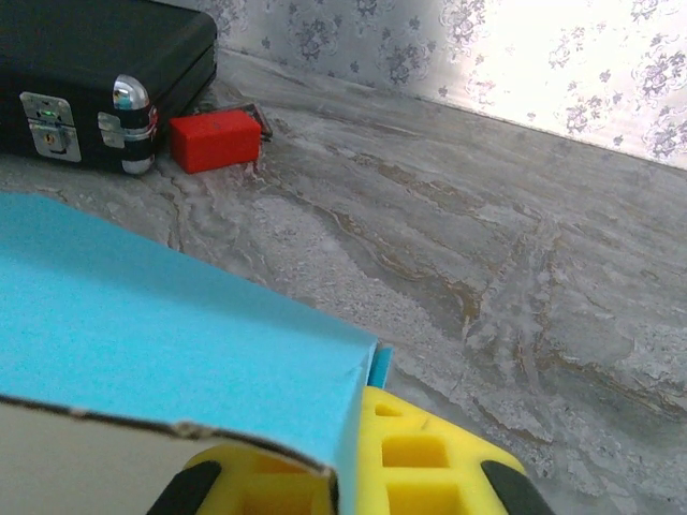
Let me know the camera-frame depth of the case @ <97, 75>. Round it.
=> around 25 centimeters
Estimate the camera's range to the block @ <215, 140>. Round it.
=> around 30 centimeters
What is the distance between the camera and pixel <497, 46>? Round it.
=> around 49 centimeters
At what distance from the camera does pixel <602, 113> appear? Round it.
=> around 52 centimeters
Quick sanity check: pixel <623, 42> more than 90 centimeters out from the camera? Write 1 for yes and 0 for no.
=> 0
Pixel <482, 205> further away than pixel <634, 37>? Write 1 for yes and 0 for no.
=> 0
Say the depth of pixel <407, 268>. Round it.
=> around 27 centimeters
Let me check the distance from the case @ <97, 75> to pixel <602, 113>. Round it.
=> around 54 centimeters
